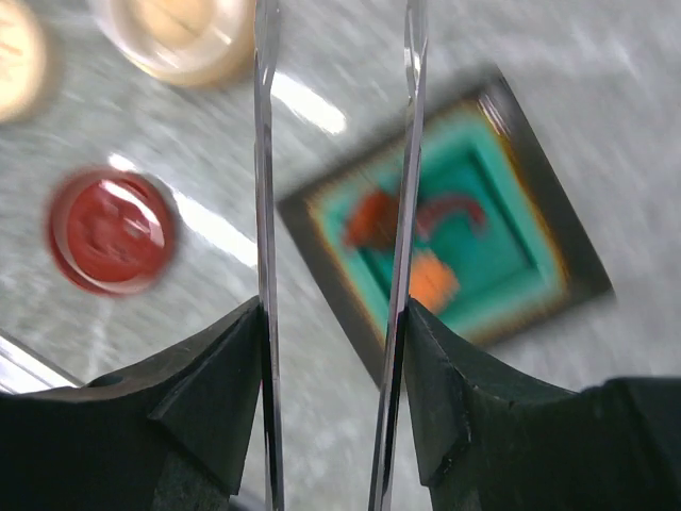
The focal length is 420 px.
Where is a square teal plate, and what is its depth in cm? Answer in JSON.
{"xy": [530, 265], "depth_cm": 34.3}
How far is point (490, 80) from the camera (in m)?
0.318
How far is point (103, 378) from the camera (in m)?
0.078
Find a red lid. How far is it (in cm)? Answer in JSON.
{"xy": [112, 223], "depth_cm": 38.2}
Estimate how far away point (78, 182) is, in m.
0.379
